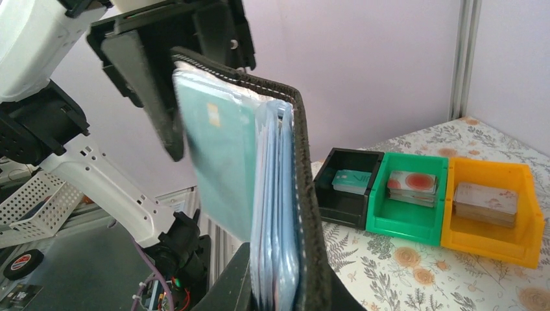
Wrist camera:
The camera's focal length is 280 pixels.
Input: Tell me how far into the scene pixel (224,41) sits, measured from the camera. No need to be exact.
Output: Maybe 16 cm.
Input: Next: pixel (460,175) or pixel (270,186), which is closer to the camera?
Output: Pixel (270,186), by the look of it.
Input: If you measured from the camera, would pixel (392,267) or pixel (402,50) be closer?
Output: Pixel (392,267) is closest.
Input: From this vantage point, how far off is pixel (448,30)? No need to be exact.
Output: About 68 cm from the camera.
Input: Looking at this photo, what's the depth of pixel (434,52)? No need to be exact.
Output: 71 cm.
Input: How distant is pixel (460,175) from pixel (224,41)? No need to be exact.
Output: Close to 55 cm.
